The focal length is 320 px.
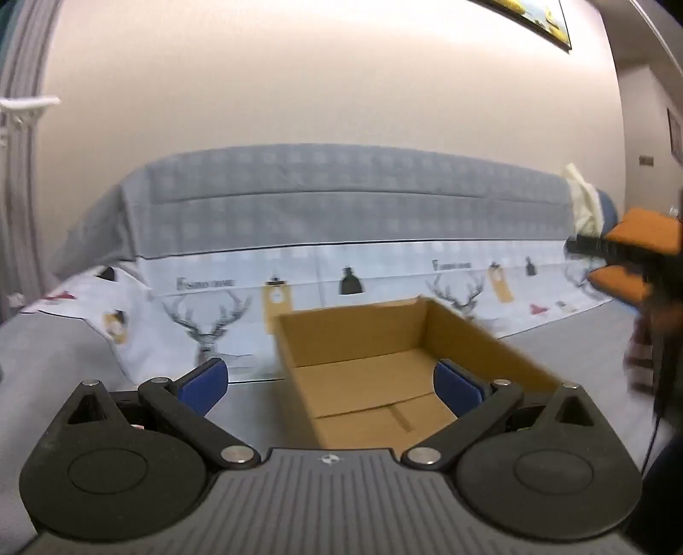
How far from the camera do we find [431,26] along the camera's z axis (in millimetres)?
685

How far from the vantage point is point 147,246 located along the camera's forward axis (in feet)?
2.04

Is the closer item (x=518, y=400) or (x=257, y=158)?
(x=518, y=400)

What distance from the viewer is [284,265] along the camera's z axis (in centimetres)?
65.3

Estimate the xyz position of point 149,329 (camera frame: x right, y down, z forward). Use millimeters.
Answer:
(-350, 84, 526)

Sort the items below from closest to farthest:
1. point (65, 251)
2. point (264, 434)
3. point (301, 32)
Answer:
point (264, 434) → point (65, 251) → point (301, 32)

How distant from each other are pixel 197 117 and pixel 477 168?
0.74 meters

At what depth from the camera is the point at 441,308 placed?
1.568 feet

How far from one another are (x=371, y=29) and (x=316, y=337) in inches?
33.22

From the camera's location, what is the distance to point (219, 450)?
60mm

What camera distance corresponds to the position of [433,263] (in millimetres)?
701

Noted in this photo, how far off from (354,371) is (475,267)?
1.402ft

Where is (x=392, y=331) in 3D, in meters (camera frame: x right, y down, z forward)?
(0.093, 0.072, 0.497)

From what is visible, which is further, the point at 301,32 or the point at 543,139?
the point at 543,139

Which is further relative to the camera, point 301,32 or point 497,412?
point 301,32

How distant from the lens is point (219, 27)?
0.62 m

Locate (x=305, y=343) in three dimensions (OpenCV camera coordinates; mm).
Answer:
(-42, 86, 470)

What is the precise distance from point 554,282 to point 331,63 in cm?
86.9

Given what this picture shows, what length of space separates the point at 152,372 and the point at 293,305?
0.31 meters

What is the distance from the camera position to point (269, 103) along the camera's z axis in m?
0.72

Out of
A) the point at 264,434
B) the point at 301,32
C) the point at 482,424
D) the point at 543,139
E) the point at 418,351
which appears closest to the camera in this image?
the point at 482,424

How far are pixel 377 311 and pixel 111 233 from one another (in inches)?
24.89

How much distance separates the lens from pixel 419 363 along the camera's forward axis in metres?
0.49
